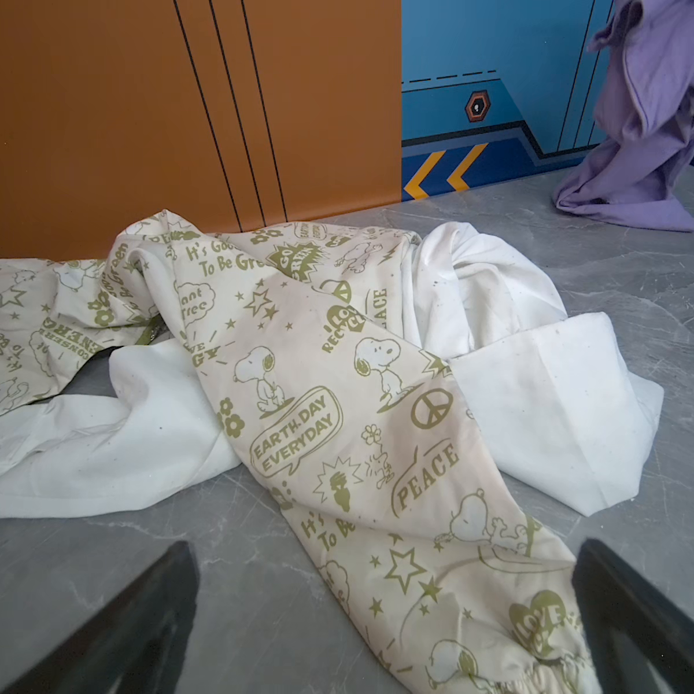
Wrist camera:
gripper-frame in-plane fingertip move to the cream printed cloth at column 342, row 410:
Left: 3.3 cm and down: 7.9 cm
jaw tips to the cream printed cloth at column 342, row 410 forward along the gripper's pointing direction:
16.8 cm
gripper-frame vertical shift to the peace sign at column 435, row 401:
Down: 5.8 cm
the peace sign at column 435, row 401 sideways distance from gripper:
Right: 3.1 cm
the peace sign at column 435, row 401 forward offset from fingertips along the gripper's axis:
14.7 cm
